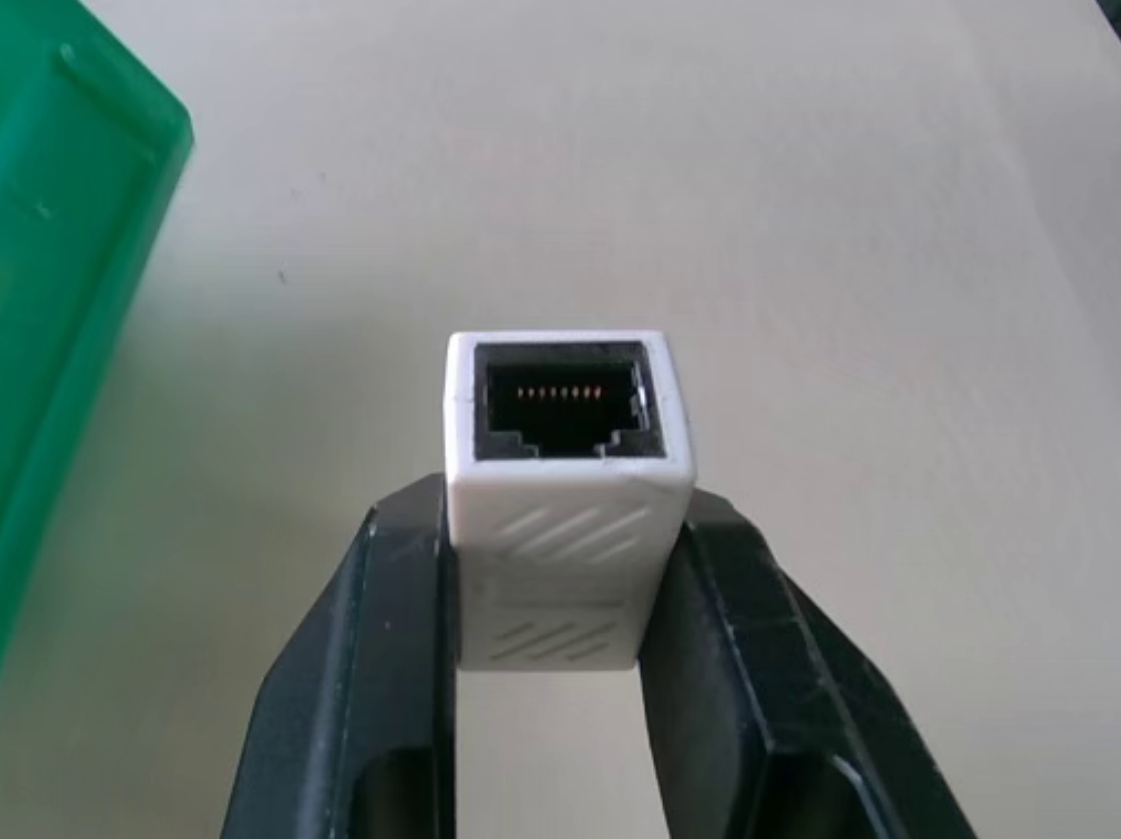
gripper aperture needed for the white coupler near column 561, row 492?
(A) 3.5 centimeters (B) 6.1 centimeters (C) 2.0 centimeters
(C)

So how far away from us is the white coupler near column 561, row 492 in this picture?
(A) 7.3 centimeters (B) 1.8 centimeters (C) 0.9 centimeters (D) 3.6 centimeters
(A)

